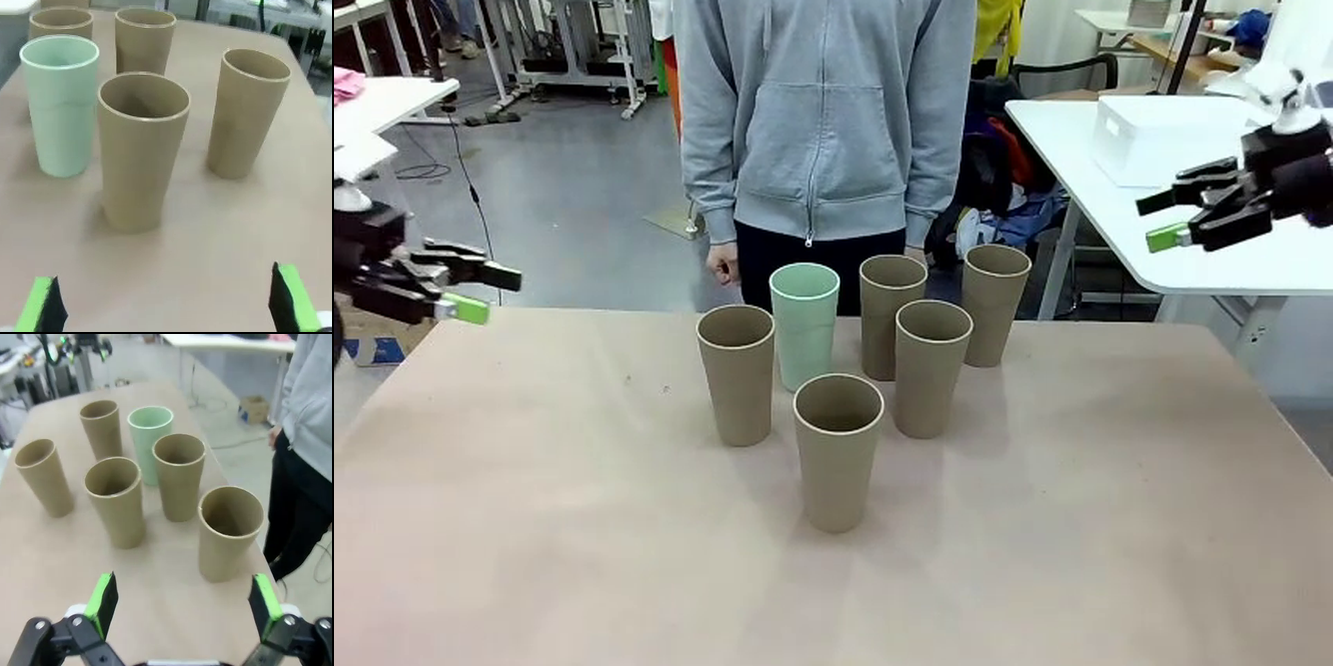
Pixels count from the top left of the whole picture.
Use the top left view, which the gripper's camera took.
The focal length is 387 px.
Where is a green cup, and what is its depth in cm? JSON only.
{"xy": [62, 105], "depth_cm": 41.6}
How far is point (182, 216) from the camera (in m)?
0.46
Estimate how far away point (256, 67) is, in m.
0.48
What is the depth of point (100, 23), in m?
0.93
